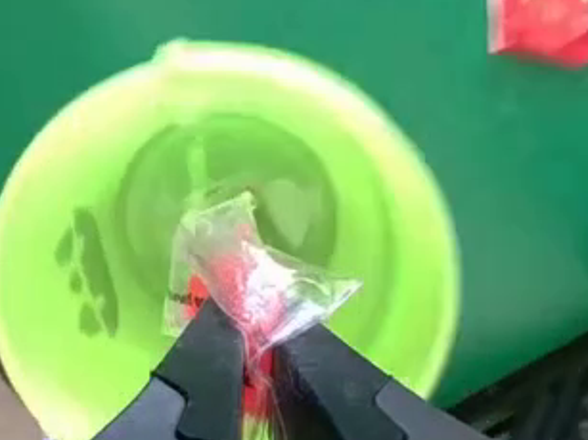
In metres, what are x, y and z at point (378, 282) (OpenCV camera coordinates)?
(0.031, 0.023, 0.241)

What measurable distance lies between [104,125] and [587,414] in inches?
9.31

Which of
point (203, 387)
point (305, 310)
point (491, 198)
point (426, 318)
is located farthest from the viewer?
point (491, 198)

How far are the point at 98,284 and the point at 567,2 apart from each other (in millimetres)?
235

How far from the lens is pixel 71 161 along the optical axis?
0.655ft

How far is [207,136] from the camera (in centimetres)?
28.7

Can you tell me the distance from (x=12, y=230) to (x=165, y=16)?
140mm

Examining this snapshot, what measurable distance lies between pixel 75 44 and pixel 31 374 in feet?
0.520

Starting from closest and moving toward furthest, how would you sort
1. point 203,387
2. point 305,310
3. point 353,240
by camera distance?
1. point 203,387
2. point 305,310
3. point 353,240

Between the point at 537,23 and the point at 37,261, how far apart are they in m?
0.232

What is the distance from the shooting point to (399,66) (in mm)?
292

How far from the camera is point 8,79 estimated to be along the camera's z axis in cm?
28.0

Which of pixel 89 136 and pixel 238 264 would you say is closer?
pixel 238 264

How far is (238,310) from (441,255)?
0.368 feet

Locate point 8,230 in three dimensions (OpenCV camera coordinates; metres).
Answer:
(-0.087, 0.003, 0.180)

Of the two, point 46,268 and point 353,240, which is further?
point 353,240

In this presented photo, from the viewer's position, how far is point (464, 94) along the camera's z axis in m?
0.297

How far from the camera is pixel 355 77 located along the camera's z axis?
292 millimetres

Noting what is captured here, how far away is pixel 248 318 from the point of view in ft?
0.311

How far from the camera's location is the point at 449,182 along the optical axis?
306 millimetres

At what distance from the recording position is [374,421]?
0.217 feet

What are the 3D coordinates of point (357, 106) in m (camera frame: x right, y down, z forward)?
(0.017, -0.032, 0.182)

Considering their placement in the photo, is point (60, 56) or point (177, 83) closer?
point (177, 83)
